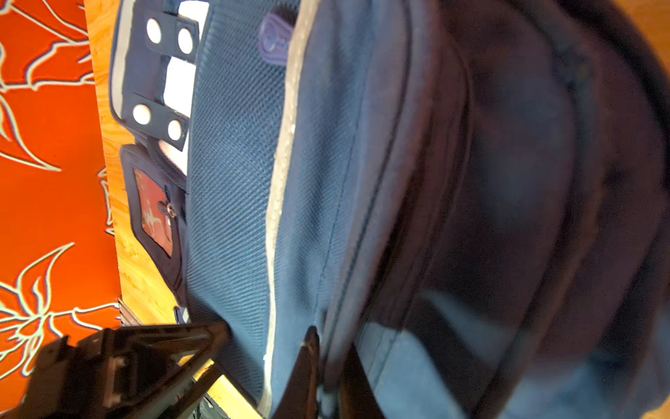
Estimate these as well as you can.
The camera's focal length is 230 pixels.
closer: the spot at (250, 171) or the spot at (364, 41):
spot at (364, 41)
the spot at (297, 30) observed depth (inches):
3
excess range of the spot at (66, 185) relative to the spot at (150, 106) (inches):
14
estimated depth of the spot at (111, 403) (inches):
6
distance camera to the spot at (79, 36) (inches):
20
the spot at (79, 36) / the spot at (150, 106) distance (inches):
23
dist the spot at (297, 30) to the spot at (111, 403) (inches):
8
